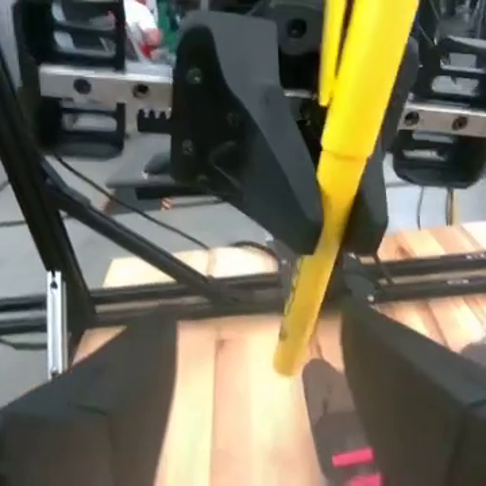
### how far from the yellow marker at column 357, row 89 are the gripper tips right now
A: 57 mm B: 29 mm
A

